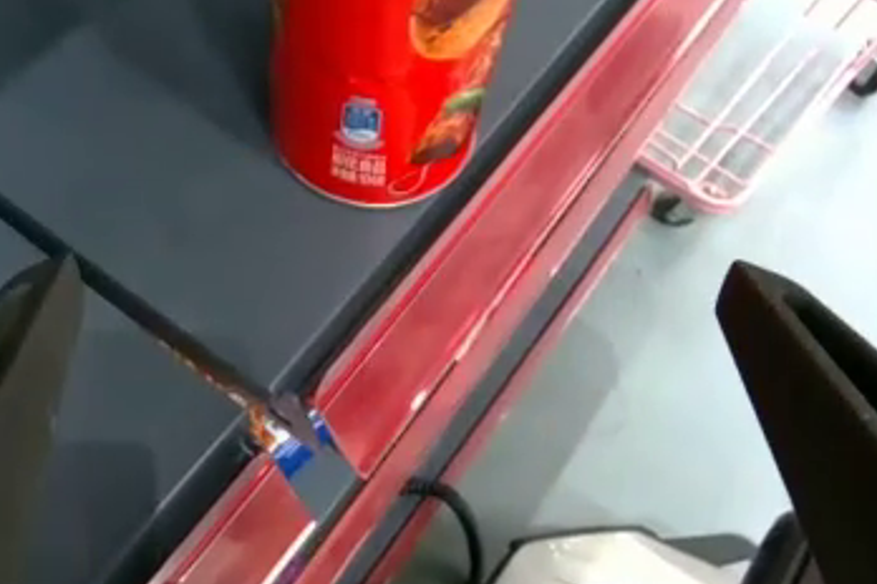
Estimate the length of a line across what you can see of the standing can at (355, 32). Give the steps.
Real size ≈ 5.9 cm
Opposite edges: (273, 32), (505, 32)
Size in pixels = 505 - 273 = 232 px
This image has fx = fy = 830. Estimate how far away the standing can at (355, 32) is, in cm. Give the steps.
Distance from the camera = focal length × real size / size in pixels = 830 × 5.9 / 232 = 21.1 cm
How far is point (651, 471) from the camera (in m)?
1.18
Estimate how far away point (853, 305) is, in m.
1.38
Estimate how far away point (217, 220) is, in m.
0.24
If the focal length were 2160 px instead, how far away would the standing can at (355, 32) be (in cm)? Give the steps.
Distance from the camera = focal length × real size / size in pixels = 2160 × 5.9 / 232 = 54.9 cm
